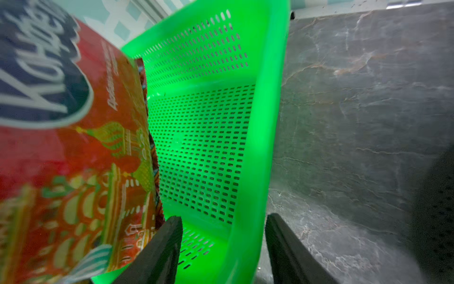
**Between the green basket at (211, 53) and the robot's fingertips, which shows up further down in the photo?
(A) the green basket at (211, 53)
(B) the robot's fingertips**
(B)

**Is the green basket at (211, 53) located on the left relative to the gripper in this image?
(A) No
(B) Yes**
(B)

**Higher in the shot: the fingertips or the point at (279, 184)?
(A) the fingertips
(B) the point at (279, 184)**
(B)

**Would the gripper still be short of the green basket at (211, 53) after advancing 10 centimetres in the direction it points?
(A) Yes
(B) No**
(A)

